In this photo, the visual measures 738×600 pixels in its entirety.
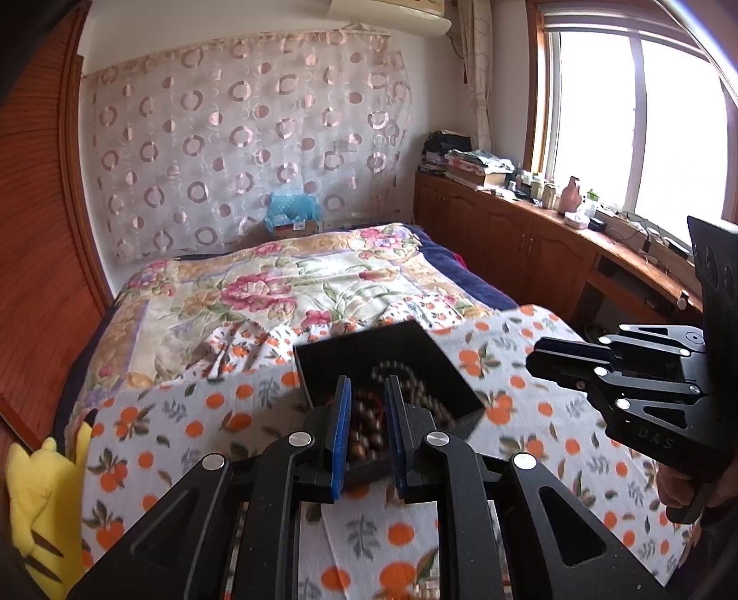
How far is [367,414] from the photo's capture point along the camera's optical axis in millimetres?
237

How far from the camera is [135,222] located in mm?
1376

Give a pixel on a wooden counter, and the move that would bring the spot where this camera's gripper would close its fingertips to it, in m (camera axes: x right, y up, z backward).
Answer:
(553, 240), offset (0.907, 0.394, -1.014)

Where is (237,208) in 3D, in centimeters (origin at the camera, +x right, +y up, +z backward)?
(-89.3, 72.0, -169.6)

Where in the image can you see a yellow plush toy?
(36, 498)

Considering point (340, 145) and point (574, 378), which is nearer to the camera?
point (574, 378)

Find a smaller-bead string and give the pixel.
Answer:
(410, 383)

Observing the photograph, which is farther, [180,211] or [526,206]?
[180,211]

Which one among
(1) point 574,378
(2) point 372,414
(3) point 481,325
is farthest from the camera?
(3) point 481,325

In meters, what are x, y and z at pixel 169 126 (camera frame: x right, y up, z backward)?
(-1.257, 1.182, -1.152)

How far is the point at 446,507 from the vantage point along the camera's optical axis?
5.4 cm

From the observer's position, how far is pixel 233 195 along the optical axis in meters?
1.635

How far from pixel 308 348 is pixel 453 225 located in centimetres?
181.6

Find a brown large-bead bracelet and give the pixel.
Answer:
(364, 424)

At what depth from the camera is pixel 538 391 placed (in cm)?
28.4

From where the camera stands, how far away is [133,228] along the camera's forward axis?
1385 mm

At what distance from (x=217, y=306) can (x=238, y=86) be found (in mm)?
1470

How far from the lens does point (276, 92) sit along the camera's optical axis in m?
1.338

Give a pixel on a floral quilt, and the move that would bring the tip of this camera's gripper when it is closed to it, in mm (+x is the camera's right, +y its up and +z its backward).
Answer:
[286, 286], offset (-298, 134, -872)

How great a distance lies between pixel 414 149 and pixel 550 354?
7.276ft

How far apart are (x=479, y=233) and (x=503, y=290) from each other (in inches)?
15.26

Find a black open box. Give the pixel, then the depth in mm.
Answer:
[322,364], 269 mm

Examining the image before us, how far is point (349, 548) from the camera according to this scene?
0.521 ft
